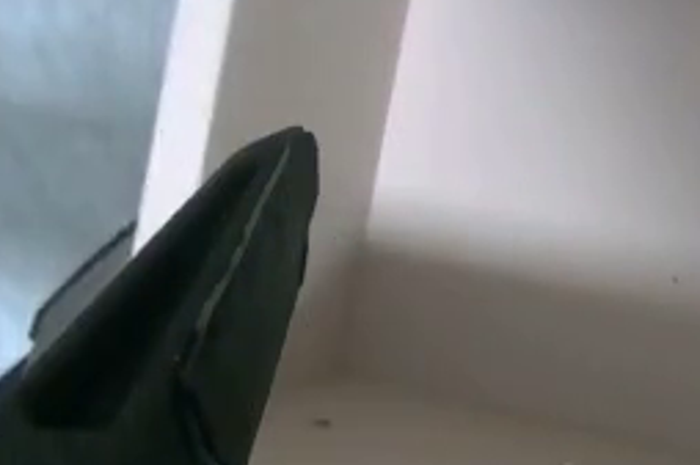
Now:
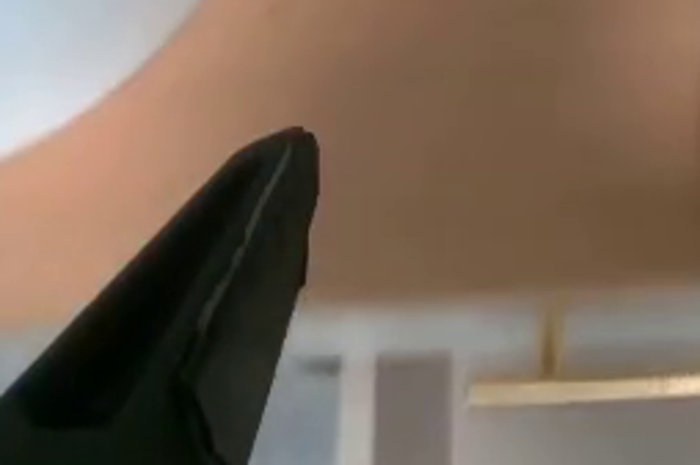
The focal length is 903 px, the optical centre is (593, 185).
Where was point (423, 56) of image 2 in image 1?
out of view
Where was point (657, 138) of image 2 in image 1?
out of view
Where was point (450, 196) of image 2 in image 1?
out of view
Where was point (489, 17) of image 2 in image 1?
out of view
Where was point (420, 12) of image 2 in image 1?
out of view
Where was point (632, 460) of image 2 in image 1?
out of view
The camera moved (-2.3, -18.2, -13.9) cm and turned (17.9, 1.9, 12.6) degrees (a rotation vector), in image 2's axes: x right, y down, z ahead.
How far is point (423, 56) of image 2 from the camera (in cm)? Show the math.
In image 1: out of view, so can't triangulate
Estimated depth: about 20.6 cm
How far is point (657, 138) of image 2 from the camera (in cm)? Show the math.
In image 1: out of view, so can't triangulate
Estimated depth: about 19.2 cm
